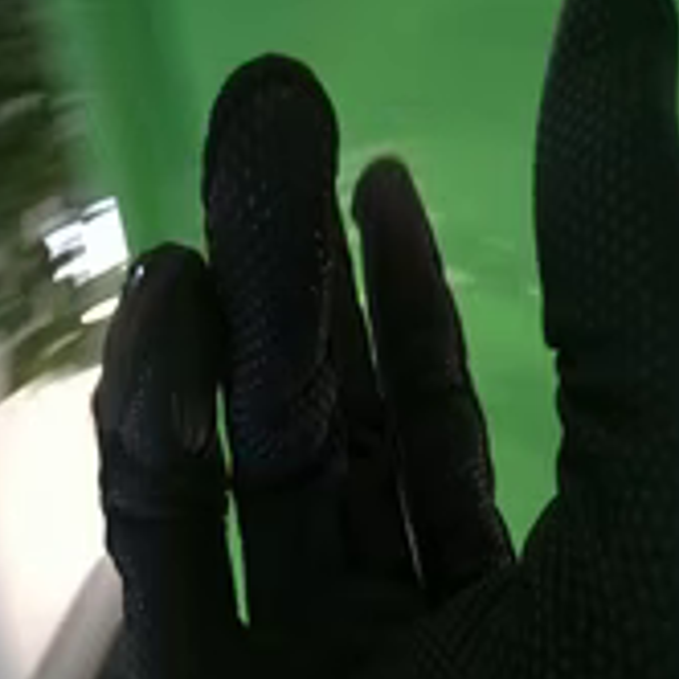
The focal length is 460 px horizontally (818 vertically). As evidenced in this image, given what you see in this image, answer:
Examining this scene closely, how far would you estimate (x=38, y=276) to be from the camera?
2.624 metres

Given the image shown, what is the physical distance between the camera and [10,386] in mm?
2617

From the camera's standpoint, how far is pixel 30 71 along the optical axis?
2.431 metres

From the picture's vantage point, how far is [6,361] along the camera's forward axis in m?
2.609

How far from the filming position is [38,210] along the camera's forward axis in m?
2.565

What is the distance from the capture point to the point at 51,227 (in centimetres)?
259.7

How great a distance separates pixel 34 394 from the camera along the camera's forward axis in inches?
109.01

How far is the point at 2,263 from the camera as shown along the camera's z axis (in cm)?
256.2
